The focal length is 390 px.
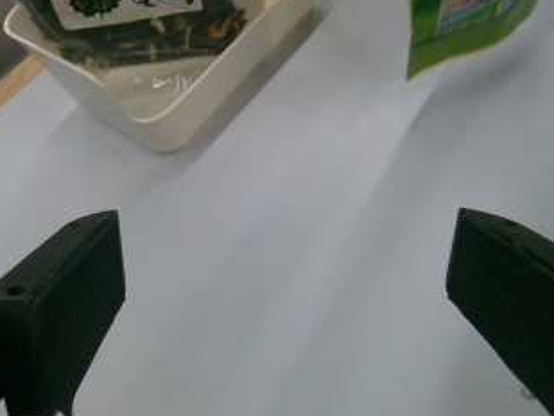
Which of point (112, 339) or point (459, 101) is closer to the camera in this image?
point (112, 339)

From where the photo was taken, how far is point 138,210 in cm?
28.5

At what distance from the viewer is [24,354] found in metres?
0.060

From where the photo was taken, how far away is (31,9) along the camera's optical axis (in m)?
0.254

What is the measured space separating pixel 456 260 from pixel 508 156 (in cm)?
21.0

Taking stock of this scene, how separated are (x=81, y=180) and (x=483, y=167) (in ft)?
0.979

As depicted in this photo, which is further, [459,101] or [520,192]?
[459,101]

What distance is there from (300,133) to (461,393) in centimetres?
19.5

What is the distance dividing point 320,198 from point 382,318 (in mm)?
88

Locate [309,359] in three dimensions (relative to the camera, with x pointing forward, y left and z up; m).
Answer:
(0.227, -0.018, -0.087)

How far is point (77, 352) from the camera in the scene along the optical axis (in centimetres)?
7.3

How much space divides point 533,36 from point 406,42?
0.093 m

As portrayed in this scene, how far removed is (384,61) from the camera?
1.065 feet

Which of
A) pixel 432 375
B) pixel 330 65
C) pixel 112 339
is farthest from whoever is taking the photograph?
pixel 330 65

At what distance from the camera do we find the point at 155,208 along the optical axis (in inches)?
11.21

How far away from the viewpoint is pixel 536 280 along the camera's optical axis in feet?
0.248

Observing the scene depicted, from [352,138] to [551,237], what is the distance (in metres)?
0.137

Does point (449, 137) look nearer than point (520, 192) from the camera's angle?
No

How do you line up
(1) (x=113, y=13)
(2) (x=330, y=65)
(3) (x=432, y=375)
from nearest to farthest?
(3) (x=432, y=375)
(1) (x=113, y=13)
(2) (x=330, y=65)

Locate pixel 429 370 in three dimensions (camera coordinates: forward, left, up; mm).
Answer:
(218, -82, -88)

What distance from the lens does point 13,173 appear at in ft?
1.039

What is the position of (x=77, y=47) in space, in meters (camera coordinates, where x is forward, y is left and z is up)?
(0.283, 0.152, 0.123)

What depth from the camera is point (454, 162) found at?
0.275 m
